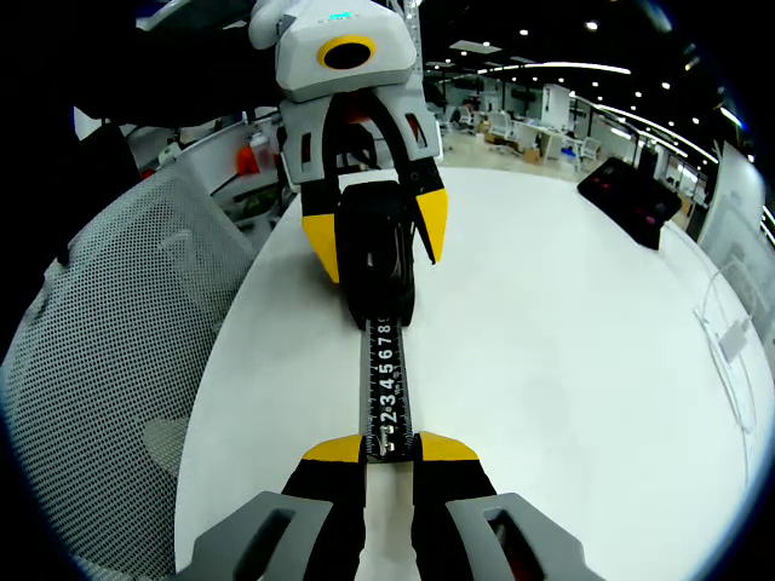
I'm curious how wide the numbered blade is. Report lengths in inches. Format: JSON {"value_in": 0.8}
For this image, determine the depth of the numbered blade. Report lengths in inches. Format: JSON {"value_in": 4.7}
